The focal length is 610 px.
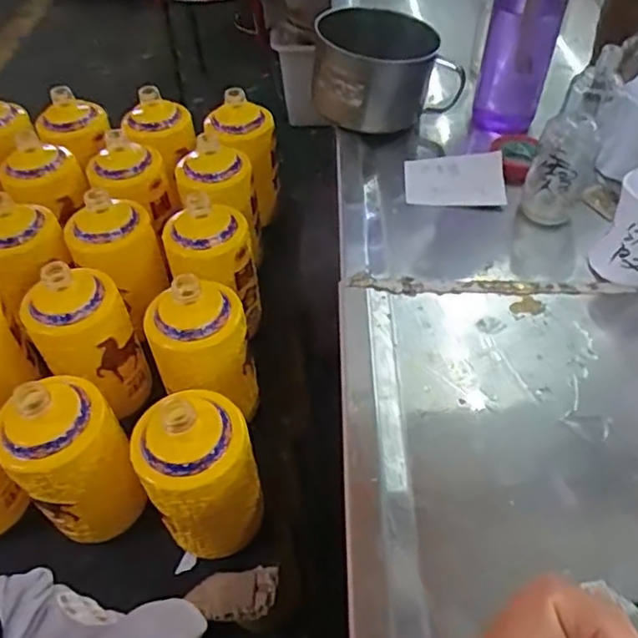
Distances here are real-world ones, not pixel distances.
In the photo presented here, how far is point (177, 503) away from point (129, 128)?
0.520m

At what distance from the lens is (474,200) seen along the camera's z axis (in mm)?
617

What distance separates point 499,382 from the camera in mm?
468

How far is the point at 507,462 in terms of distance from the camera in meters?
0.425

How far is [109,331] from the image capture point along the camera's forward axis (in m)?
0.562

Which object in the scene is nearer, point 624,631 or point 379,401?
point 624,631

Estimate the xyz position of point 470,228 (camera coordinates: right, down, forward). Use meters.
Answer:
(0.162, -0.097, 0.650)

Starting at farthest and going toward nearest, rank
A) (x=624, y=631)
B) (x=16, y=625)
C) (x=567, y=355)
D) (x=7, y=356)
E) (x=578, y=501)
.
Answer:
1. (x=7, y=356)
2. (x=567, y=355)
3. (x=578, y=501)
4. (x=16, y=625)
5. (x=624, y=631)

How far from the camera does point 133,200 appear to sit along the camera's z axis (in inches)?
27.30

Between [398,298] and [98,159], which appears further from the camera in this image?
[98,159]

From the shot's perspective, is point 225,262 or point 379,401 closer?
point 379,401

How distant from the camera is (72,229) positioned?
2.061ft

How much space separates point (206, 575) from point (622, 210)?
0.486 m

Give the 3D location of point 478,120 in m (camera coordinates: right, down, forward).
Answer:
(0.183, -0.227, 0.694)

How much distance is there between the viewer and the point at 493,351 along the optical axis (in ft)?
1.598

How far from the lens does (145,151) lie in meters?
0.719

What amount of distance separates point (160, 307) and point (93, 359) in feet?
0.296

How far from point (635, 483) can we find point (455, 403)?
129 millimetres

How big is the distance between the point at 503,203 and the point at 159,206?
0.387m

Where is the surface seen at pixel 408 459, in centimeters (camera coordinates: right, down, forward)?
(6.2, 9.8, 42.0)

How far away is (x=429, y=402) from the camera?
0.457m

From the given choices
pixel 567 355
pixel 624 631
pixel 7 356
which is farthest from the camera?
pixel 7 356

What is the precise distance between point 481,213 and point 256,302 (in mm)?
260
